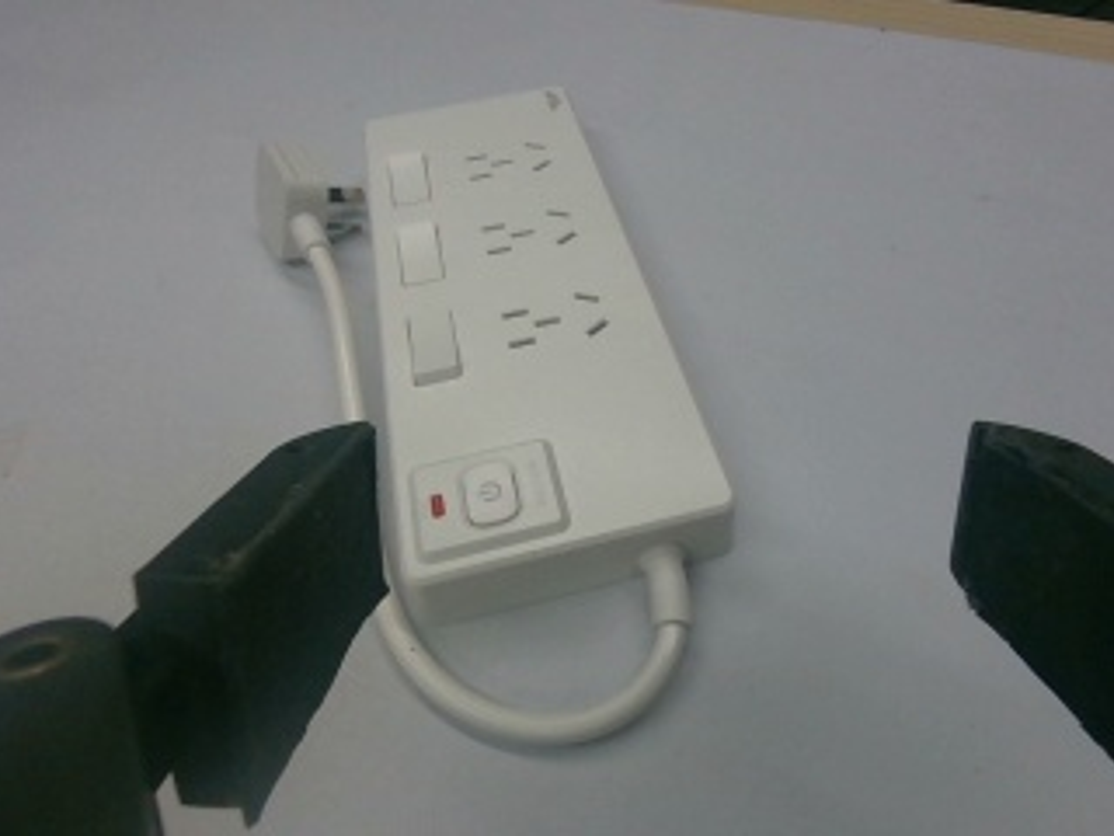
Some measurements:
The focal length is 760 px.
The width of the power strip is 3.4 inches.
The power strip is at a depth of 7.9 inches.
